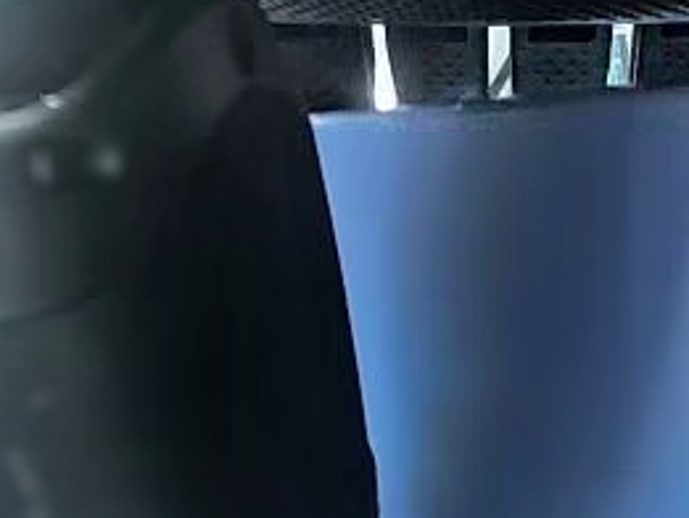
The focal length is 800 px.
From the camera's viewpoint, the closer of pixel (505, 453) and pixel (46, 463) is pixel (46, 463).
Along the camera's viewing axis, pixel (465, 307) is 9 centimetres out.
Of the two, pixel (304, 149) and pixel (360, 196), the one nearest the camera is pixel (304, 149).
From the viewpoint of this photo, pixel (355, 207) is 9 centimetres away.
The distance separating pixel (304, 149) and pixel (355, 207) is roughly 3 centimetres.
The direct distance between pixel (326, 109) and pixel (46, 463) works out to 5 centimetres.
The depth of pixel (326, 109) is 9 centimetres.
